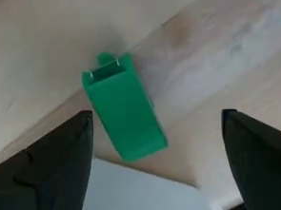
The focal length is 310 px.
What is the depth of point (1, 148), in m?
0.13
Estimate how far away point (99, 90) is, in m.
0.10
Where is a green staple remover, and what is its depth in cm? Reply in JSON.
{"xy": [125, 110], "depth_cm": 10.7}
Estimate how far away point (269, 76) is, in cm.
13.4
